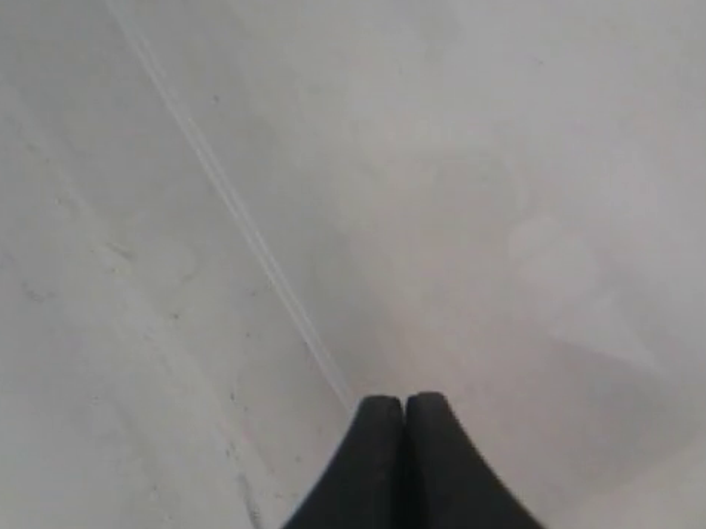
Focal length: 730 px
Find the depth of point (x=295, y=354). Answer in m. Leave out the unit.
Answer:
0.133
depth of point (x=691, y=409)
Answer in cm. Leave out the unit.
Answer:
12.7
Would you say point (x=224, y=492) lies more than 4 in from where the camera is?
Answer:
yes
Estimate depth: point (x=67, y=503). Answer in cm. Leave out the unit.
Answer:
14.1
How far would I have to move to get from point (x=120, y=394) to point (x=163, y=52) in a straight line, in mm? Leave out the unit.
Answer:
62
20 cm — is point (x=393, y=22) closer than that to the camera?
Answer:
yes
